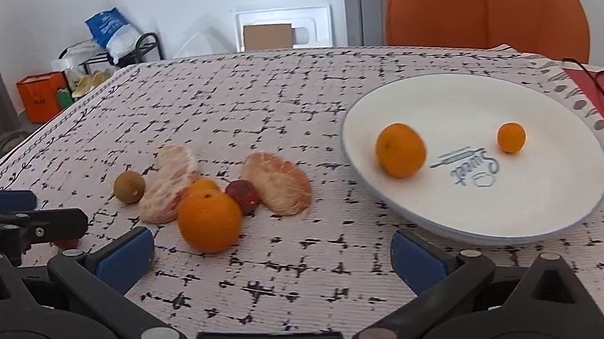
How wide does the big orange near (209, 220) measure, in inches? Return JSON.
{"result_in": 1.7}
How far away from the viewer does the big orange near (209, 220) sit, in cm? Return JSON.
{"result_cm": 21.7}
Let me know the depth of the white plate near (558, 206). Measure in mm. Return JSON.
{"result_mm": 185}
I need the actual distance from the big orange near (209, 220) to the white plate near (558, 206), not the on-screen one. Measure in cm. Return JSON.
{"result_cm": 22.6}
